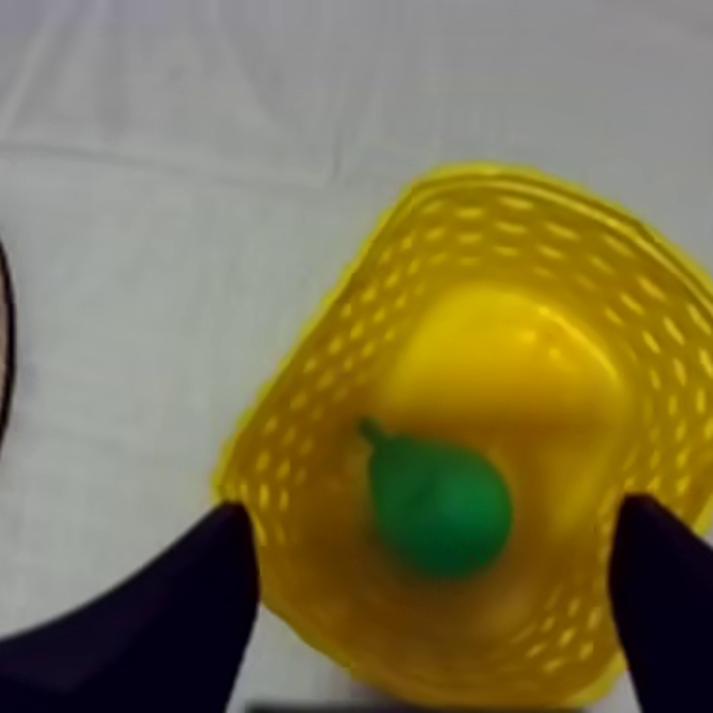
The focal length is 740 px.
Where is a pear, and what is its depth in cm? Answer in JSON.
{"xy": [442, 505], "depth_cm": 33.0}
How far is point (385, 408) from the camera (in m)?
0.372
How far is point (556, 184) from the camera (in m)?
0.293
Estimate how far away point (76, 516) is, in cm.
34.7
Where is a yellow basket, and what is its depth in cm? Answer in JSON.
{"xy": [562, 198], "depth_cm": 30.1}
